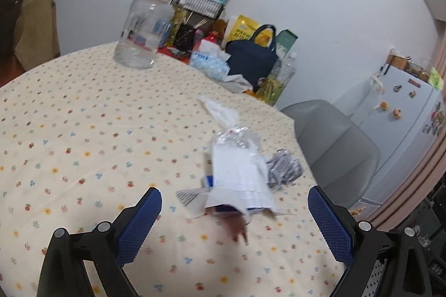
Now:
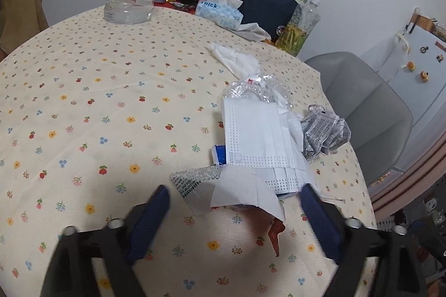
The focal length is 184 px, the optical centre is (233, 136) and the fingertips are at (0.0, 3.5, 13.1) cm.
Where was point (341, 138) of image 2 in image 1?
[297, 173]
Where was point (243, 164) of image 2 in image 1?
[224, 187]
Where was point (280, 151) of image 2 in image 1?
[249, 180]
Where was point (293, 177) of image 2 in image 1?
[258, 198]
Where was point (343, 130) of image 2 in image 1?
[297, 167]
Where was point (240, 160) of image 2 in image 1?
[222, 185]
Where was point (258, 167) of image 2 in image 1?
[235, 190]
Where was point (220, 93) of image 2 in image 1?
[208, 139]
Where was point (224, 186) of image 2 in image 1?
[214, 199]
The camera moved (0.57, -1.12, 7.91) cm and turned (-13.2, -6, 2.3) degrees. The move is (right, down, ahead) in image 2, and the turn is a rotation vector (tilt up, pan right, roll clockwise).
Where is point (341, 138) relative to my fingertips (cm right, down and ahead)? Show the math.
In image 1: (297, 173)
Lens distortion: too large to triangulate
Depth ≈ 17.5 cm
Right of the camera ≈ 11.7 cm
Down from the camera ≈ 0.2 cm
From the fingertips = (right, down, depth) - fingertips = (11.7, 0.2, 17.5) - (0.0, 3.5, 13.1) = (11.7, -3.3, 4.4) cm
Between the fingers? no
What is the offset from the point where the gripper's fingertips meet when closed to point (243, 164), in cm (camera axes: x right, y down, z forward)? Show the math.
In image 1: (224, 187)
Lens distortion: too large to triangulate
Depth ≈ 14.1 cm
Right of the camera = (x - centre x) * depth / focal length = (243 - 233) * 14.1 / 184 = 0.8 cm
Down from the camera = (y - centre y) * depth / focal length = (164 - 136) * 14.1 / 184 = 2.1 cm
From the fingertips = (right, down, depth) - fingertips = (0.8, 2.1, 14.1) - (0.0, 3.5, 13.1) = (0.8, -1.4, 1.0) cm
Between the fingers? maybe
